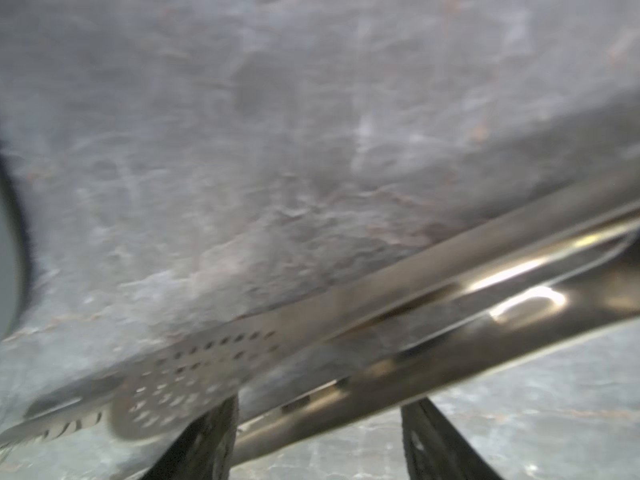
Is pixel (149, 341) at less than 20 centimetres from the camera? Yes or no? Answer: yes
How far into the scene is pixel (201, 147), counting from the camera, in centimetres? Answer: 7
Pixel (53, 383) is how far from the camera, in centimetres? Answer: 11
